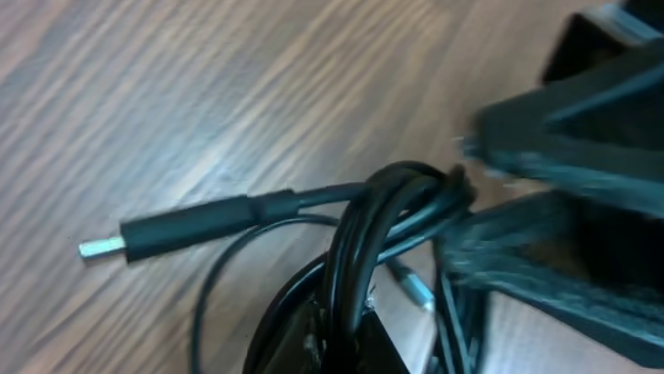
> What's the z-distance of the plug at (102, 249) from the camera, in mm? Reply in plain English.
Estimated at 205 mm.
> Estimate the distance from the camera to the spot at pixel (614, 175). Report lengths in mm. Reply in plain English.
Somewhere near 79 mm.
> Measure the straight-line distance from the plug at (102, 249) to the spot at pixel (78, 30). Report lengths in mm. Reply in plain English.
~120 mm
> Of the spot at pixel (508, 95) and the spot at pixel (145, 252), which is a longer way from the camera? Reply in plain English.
the spot at pixel (508, 95)
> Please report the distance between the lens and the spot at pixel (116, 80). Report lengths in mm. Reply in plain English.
220 mm.
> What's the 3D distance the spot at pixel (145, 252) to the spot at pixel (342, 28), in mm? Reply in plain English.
roughly 179 mm
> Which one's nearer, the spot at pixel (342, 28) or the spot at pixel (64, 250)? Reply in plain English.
I'd say the spot at pixel (64, 250).
